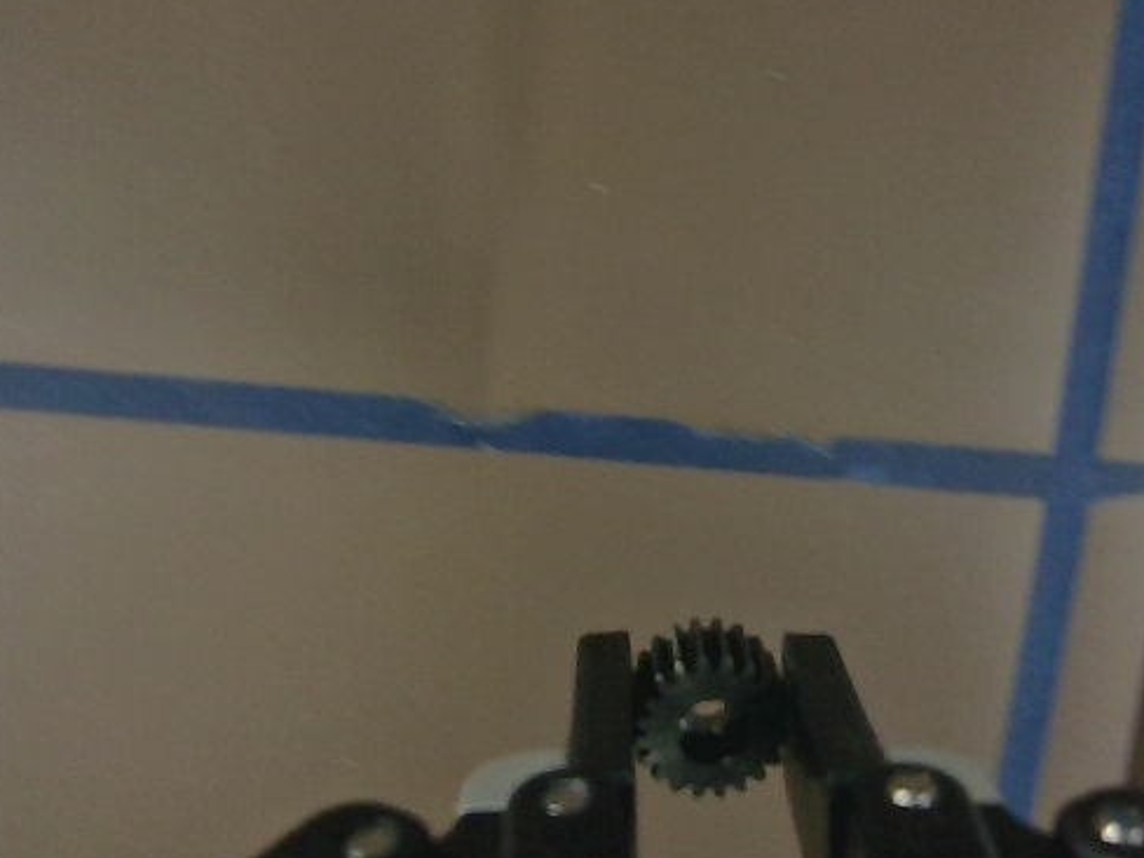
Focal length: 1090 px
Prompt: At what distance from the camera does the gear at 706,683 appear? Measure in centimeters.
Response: 13.7 cm.

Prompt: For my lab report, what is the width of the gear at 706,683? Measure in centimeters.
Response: 1.8 cm.

